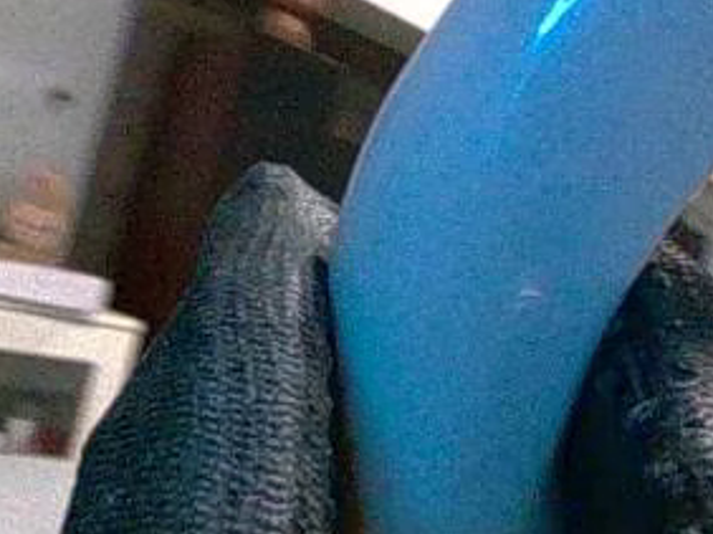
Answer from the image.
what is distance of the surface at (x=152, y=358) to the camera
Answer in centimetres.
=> 6.8 centimetres from the camera.
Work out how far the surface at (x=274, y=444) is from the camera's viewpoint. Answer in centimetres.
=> 6.0 centimetres or so.
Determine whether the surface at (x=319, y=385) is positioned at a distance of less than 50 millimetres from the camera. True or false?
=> false
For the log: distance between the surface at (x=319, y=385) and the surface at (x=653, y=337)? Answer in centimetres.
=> Roughly 2.3 centimetres.
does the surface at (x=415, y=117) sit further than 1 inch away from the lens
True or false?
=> true
